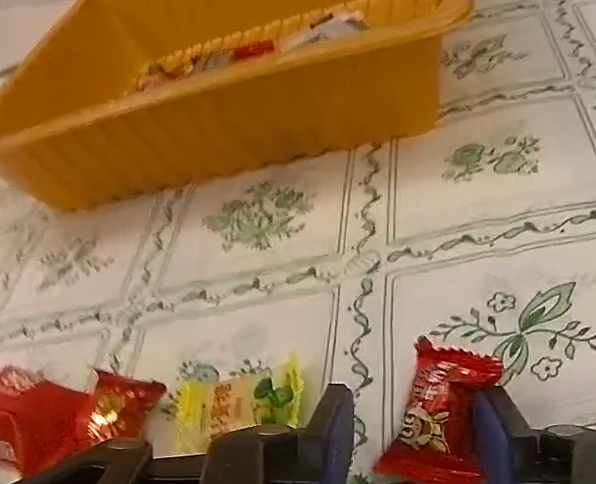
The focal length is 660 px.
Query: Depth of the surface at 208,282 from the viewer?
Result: 26.4 centimeters, roughly.
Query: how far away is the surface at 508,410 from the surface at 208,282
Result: I get 16.7 centimeters.
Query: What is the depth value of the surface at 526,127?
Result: It's about 26.0 centimeters away.
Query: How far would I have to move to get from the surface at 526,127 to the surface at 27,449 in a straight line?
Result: 22.6 centimeters
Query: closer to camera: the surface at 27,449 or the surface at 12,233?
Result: Looks like the surface at 27,449.
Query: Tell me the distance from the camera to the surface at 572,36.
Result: 30.1 centimeters, roughly.
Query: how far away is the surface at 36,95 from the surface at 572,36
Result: Around 30.6 centimeters.
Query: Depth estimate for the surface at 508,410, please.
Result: It's roughly 11.5 centimeters from the lens.
